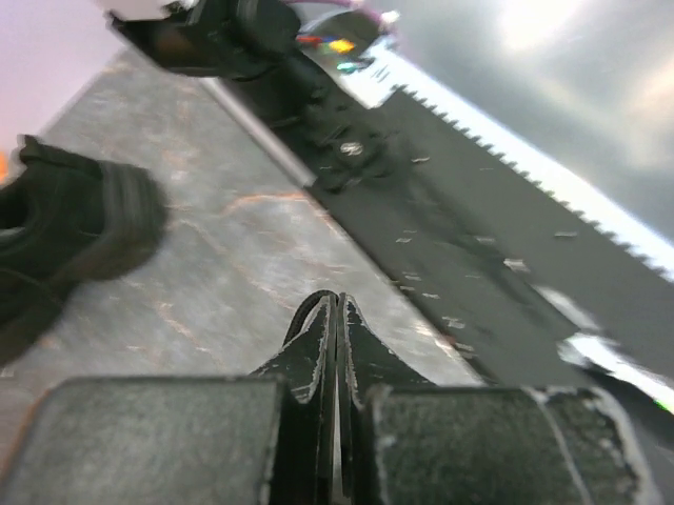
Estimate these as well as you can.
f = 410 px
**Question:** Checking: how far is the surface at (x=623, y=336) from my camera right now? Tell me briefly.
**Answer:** Around 22.9 cm.

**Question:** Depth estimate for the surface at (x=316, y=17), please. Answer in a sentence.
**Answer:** It's roughly 38.6 cm from the lens.

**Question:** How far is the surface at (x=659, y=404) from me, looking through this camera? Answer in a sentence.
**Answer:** It's roughly 21.6 cm from the lens.

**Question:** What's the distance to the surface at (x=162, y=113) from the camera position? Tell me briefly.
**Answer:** About 42.4 cm.

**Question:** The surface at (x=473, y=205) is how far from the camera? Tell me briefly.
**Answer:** About 28.1 cm from the camera.

